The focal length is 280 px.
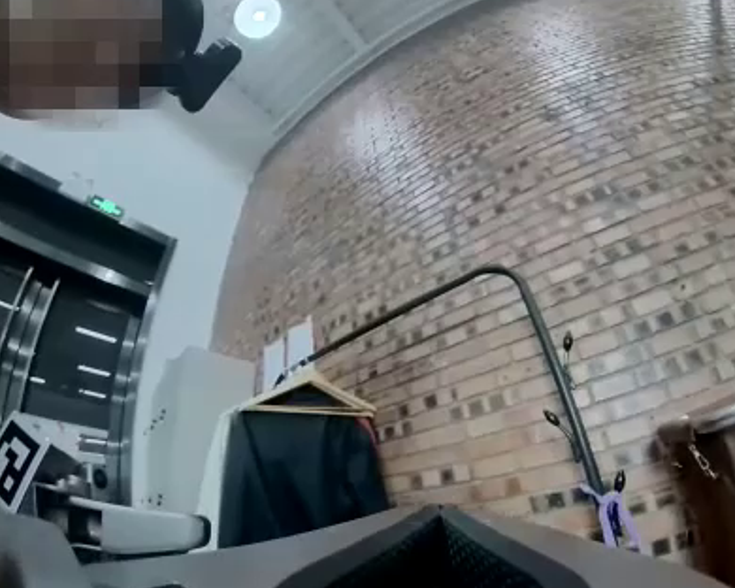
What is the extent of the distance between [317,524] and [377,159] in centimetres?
188.1

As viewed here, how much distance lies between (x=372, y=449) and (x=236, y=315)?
1.750 metres

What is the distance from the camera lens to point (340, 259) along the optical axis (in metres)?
1.551

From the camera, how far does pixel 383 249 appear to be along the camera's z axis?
4.417ft

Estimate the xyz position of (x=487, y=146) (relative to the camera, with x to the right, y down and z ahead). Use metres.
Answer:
(0.512, -0.713, 1.227)

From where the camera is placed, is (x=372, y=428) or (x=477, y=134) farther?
(x=477, y=134)

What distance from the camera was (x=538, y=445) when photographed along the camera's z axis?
1.910 feet

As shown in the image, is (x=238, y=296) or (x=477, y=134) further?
(x=238, y=296)

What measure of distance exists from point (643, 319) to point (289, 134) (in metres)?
4.265

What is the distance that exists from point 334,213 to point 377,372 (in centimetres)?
111.4

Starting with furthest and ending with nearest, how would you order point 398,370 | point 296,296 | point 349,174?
point 349,174 > point 296,296 > point 398,370

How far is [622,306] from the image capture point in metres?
0.583

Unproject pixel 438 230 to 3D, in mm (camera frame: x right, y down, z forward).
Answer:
(281, -267, 1172)

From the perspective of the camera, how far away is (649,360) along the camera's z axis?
18.88 inches

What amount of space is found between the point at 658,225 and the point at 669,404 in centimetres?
55.1

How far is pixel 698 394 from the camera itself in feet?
1.176

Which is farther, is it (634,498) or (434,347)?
(434,347)

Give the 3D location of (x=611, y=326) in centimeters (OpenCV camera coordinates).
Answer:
(64.2, 6.0, 58.3)

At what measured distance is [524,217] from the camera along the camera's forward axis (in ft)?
3.030

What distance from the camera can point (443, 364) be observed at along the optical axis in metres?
0.887

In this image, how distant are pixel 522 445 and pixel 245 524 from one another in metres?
0.786

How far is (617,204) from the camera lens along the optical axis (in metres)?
0.712

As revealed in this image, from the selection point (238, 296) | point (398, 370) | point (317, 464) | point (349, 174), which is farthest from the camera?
point (238, 296)
